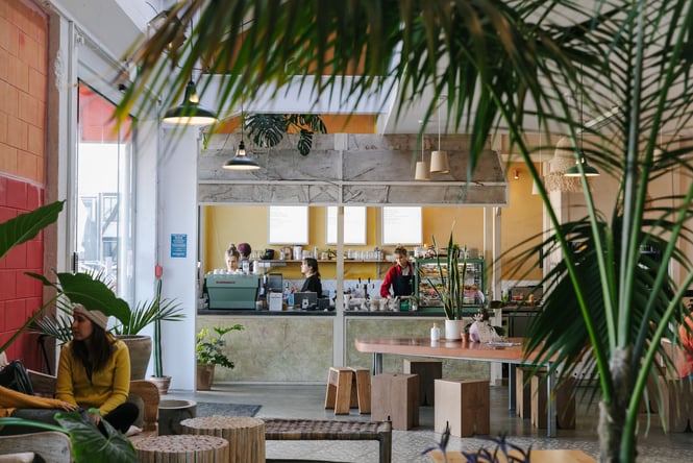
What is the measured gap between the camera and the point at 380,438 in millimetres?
5820

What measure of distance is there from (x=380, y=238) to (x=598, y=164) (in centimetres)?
1257

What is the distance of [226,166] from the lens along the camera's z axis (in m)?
9.72

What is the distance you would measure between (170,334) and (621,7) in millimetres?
9096

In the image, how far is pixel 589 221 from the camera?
2.87 m

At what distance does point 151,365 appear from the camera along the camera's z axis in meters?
10.5

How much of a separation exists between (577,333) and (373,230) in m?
12.3

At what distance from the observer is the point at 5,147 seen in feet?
18.6

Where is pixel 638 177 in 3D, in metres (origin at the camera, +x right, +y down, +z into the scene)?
(0.72, -0.13, 2.24)

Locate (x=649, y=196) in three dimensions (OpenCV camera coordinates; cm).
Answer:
(393, -45, 1172)

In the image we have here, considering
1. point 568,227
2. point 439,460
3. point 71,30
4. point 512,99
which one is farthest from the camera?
point 71,30

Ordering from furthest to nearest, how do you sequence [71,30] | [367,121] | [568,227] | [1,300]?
[367,121], [71,30], [1,300], [568,227]

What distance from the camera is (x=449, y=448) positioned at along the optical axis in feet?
24.3

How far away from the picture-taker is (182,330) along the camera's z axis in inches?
420

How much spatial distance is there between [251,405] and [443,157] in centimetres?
338

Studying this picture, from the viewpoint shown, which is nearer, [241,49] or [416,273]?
[241,49]

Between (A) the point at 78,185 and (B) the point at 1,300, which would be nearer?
(B) the point at 1,300

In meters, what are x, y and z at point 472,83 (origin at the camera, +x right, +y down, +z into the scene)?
(0.29, -0.34, 2.10)

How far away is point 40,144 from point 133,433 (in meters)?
2.13

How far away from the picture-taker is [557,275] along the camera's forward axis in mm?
2947

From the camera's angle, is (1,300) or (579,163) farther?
(1,300)

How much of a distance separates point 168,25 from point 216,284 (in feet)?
32.8

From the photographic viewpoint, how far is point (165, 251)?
10.6 meters
